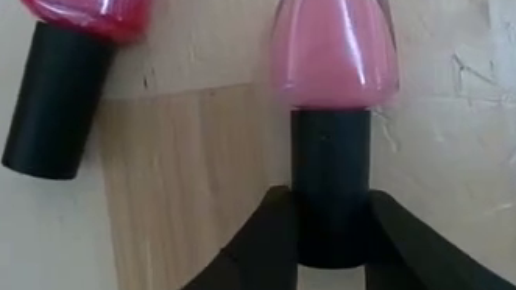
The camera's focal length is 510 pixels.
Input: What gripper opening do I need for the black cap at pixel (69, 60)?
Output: about 16 mm
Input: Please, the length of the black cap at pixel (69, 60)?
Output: about 33 mm
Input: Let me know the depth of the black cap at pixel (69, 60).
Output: about 107 mm
